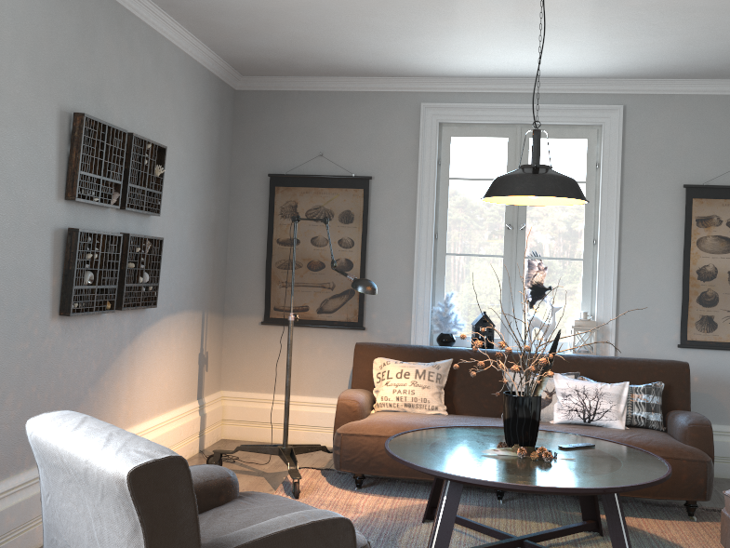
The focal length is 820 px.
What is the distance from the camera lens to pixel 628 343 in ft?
19.2

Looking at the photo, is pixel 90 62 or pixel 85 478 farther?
pixel 90 62

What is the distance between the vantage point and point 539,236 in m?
5.98

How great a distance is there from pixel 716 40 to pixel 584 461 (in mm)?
2667

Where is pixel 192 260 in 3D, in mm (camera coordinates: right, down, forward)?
(-1162, -95, 5563)

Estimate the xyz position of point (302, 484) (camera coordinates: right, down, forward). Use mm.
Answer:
(-363, 1223, 4839)

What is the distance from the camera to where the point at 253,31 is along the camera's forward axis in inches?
197

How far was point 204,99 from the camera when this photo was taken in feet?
18.4

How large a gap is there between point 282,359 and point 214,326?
569 millimetres

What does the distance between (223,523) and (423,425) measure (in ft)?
7.02

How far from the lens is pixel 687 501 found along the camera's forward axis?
15.1 ft

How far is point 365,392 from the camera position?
532 centimetres

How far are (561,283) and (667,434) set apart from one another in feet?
4.75

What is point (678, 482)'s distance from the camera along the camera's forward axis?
14.8ft

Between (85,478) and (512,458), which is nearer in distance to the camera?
(85,478)

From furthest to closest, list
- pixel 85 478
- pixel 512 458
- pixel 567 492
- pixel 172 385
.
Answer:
pixel 172 385 → pixel 512 458 → pixel 567 492 → pixel 85 478

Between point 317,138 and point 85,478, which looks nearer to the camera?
point 85,478

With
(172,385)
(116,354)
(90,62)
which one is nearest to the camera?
(90,62)

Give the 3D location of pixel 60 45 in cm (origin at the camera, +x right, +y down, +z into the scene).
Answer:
(-139, -105, 375)

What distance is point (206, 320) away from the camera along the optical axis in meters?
5.90

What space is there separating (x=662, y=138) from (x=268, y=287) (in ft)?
9.99

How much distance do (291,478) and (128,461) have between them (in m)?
2.95

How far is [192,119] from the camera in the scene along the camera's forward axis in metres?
5.42
